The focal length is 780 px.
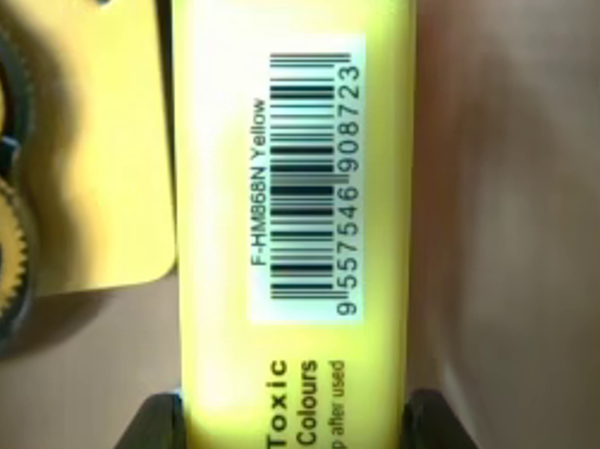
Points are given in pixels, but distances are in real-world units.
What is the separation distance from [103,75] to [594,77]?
0.090 meters

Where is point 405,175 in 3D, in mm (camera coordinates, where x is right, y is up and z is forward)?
(10, 5, 76)

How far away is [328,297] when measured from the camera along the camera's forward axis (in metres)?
0.077

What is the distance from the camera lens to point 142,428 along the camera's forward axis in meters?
0.083

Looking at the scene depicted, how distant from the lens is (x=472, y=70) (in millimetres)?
123

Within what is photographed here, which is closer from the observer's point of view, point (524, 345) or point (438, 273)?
point (524, 345)

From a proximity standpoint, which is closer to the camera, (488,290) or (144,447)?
(144,447)

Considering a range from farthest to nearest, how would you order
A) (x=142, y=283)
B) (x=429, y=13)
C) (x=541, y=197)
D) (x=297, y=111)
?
(x=142, y=283) > (x=429, y=13) > (x=541, y=197) > (x=297, y=111)

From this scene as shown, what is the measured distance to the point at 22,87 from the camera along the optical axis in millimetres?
135

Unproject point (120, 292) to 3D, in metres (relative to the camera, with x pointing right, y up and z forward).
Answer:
(-0.039, -0.014, 0.168)

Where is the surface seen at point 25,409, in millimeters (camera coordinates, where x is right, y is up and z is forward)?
(-60, -40, 170)

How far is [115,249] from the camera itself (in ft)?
0.510

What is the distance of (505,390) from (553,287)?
2.5 cm

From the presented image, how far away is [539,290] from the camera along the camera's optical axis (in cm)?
11.1

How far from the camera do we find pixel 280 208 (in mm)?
75

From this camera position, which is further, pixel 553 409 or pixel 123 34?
pixel 123 34

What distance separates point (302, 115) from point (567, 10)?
43mm

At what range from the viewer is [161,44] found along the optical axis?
0.487 feet

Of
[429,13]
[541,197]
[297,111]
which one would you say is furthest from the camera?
[429,13]

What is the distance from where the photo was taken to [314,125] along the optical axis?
0.073 meters

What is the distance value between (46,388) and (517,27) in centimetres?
12.3

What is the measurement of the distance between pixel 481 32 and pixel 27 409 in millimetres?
123

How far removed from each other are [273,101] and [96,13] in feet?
0.271
